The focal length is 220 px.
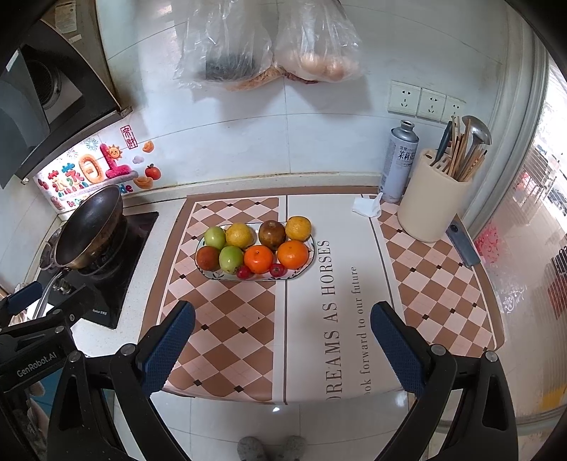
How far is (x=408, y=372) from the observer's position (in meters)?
0.068

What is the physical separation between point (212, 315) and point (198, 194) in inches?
16.65

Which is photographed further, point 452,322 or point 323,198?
point 323,198

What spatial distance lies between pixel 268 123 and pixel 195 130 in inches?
7.94

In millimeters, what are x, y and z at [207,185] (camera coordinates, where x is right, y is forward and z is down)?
(-236, 656, -178)

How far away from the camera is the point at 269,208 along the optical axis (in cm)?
61.6

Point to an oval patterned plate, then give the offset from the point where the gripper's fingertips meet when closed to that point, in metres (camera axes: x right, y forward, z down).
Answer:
[225, 276], offset (-0.127, 0.342, 0.042)

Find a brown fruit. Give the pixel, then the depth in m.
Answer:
(271, 234), 0.478 m

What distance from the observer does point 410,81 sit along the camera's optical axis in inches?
14.63

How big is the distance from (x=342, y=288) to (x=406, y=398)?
3.313 ft

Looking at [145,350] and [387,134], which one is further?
[387,134]

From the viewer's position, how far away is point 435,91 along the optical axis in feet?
1.223

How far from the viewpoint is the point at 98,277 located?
0.489m

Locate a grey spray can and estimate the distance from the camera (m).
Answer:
[400,159], 0.482 m

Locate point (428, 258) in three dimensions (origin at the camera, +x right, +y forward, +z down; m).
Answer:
(0.378, 0.470, 0.044)

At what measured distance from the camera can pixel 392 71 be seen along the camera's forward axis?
360 millimetres

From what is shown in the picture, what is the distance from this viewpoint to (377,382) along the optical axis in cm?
31.8

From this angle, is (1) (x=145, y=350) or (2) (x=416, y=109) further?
(2) (x=416, y=109)

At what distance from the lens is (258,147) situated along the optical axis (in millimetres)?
568

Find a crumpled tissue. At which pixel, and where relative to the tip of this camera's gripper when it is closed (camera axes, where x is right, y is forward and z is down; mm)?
(366, 207), offset (238, 450, -131)

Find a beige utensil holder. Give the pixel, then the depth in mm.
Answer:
(434, 198), 405 mm

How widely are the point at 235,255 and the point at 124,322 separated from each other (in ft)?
1.138
